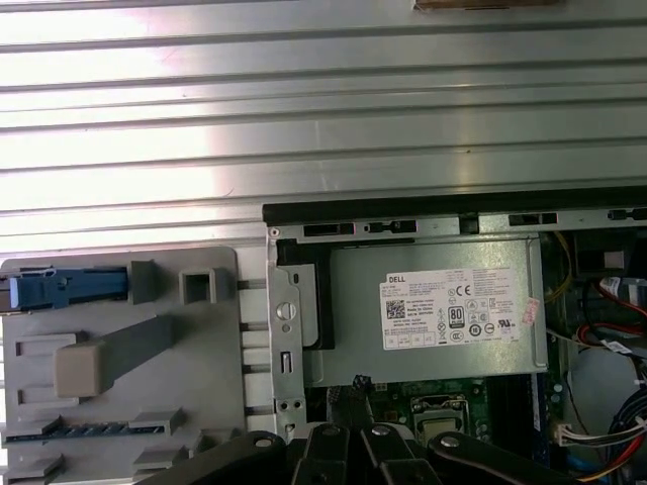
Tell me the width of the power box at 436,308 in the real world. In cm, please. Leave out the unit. 7.6
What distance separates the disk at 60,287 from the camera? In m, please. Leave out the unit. 0.246
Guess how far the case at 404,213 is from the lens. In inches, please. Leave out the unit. 8.4
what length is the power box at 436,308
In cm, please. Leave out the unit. 11.1
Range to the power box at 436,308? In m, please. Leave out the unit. 0.223
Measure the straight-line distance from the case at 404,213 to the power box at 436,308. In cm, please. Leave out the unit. 5.7
